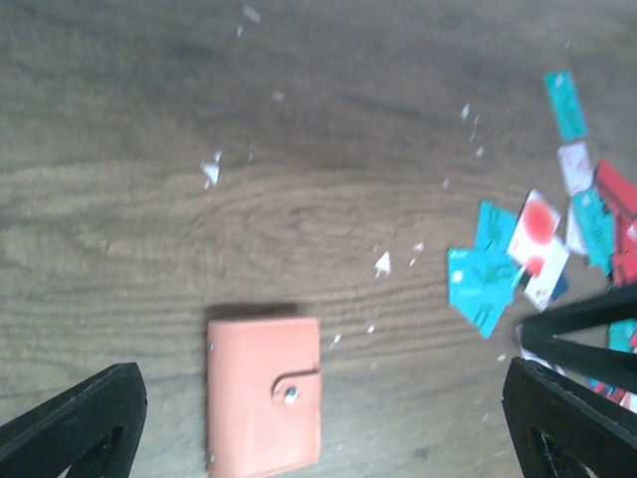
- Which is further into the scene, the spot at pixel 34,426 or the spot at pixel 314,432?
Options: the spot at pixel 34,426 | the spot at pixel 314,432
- the spot at pixel 314,432
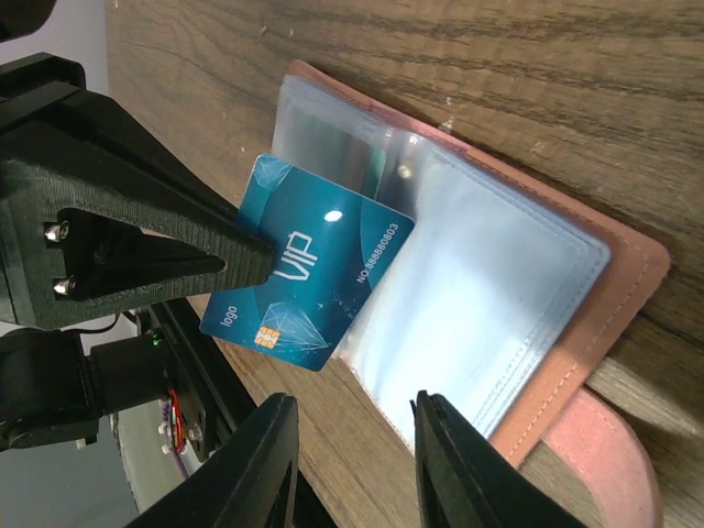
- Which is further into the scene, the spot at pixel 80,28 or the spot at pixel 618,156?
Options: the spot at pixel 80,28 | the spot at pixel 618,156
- the spot at pixel 80,28
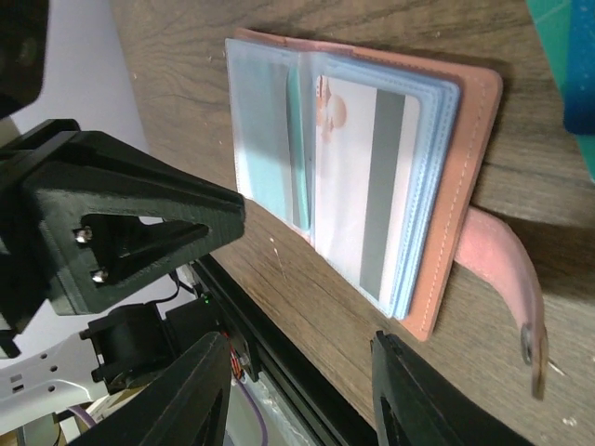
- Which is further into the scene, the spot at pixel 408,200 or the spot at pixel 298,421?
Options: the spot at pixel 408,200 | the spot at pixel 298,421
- the spot at pixel 298,421
